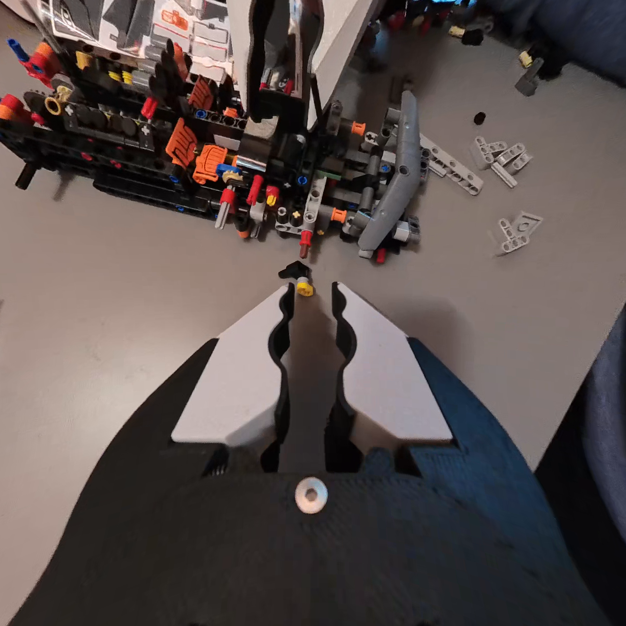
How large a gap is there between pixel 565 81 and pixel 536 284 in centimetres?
19.6

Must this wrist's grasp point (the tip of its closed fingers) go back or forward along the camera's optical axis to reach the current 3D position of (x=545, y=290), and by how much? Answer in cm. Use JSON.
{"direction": "forward", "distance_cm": 3.6}

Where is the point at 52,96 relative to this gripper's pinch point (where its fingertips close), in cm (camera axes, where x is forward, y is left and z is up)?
(0.2, 15.3, 11.2)

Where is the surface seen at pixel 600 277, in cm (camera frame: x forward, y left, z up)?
(19.4, -21.3, 2.6)

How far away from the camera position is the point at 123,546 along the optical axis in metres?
0.043

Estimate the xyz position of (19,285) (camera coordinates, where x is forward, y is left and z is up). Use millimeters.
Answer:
(150, 168, 16)

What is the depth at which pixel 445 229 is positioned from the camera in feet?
0.619

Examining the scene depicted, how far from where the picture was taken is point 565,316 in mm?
185

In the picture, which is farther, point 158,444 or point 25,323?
point 25,323

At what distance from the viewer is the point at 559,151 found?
213 mm

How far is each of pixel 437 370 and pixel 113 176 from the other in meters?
0.202

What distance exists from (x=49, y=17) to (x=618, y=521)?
51.1 centimetres

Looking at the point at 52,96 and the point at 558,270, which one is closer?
the point at 52,96

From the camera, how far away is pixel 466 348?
0.173 meters

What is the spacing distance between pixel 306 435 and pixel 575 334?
0.198m

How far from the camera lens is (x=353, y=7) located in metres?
0.118

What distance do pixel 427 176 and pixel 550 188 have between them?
0.331 feet

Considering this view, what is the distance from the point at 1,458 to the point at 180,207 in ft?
0.531

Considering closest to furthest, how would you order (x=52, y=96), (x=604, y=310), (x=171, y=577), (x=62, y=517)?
(x=171, y=577), (x=62, y=517), (x=52, y=96), (x=604, y=310)

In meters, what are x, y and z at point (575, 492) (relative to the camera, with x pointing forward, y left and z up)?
(0.214, -0.214, -0.147)

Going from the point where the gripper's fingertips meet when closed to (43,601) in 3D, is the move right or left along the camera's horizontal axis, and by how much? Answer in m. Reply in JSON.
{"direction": "left", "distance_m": 0.042}

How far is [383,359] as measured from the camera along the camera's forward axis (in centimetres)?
8.5

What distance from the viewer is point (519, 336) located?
0.179 meters

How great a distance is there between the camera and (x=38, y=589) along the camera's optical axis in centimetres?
4.2

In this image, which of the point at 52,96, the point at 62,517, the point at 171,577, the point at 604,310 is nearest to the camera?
the point at 171,577

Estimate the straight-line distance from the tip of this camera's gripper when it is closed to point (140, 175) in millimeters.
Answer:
122

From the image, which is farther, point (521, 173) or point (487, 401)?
point (521, 173)
